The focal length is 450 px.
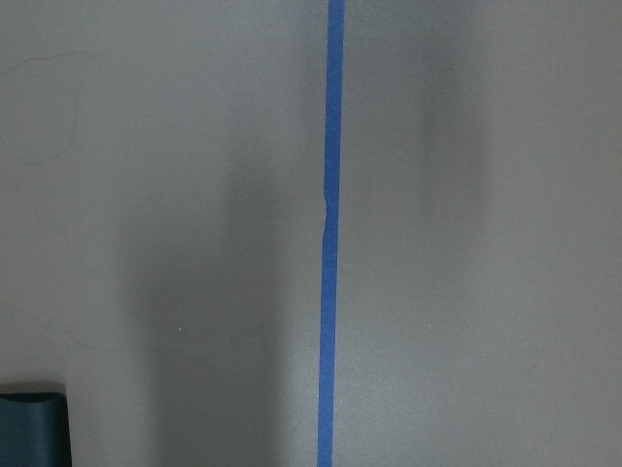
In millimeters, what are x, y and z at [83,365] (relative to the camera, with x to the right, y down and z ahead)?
(-156, 91, 307)

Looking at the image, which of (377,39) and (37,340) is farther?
(37,340)

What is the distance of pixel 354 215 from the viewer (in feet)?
0.95

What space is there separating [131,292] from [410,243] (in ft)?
0.62

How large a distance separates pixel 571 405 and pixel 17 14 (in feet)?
1.46

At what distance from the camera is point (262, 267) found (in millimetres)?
296

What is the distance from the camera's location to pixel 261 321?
298 mm

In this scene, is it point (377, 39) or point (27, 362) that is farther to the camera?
point (27, 362)

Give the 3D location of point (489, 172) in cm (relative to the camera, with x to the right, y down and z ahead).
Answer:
(11.3, -3.8, 28.5)

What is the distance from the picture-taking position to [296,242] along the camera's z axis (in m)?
0.29

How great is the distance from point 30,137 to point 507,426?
0.37 metres

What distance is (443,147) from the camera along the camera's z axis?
285 millimetres

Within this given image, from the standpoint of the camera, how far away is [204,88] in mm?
290

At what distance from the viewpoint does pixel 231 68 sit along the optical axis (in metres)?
0.29

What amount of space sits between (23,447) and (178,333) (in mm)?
126

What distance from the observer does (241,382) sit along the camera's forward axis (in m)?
0.30

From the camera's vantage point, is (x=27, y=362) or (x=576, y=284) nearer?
(x=576, y=284)

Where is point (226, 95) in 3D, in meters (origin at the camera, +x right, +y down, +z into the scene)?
(-0.054, -0.088, 0.289)

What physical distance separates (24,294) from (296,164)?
0.675 ft

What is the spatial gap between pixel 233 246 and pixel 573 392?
242 mm

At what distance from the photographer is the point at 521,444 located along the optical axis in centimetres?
29.6
